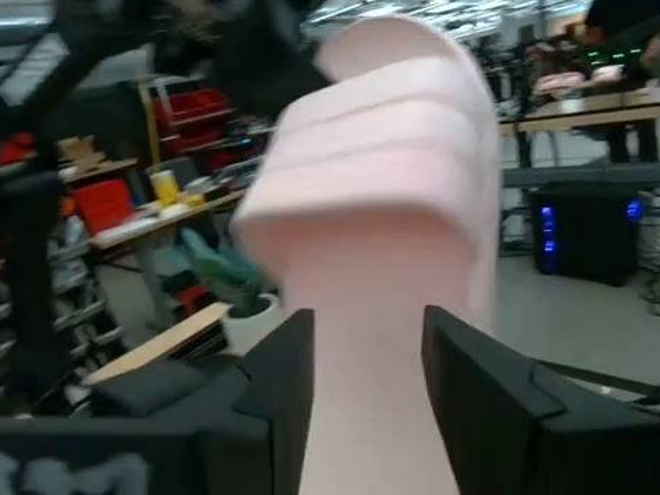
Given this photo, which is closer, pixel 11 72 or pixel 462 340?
pixel 462 340

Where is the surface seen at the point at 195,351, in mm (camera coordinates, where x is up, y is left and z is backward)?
(-186, 240, -789)

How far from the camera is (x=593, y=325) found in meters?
2.032

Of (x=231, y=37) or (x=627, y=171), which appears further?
(x=627, y=171)

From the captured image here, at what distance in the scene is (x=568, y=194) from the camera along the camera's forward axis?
2335 millimetres

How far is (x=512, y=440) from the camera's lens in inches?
2.55

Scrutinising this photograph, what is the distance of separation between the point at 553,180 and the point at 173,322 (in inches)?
94.64

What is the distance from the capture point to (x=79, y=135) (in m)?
4.598

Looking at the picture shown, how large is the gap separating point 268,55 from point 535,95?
285.5cm

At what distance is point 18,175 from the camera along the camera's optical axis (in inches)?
17.72

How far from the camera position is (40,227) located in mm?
484

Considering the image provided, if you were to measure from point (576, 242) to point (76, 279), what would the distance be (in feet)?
8.365

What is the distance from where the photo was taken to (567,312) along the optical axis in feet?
7.101

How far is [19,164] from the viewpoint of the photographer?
0.451 m

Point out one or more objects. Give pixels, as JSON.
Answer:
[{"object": "slide", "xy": [384, 206]}]

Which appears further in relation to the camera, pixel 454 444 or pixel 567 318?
pixel 567 318

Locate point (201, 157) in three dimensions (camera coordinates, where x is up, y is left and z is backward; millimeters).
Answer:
(1012, 1444, -4969)

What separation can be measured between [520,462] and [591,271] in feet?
8.843
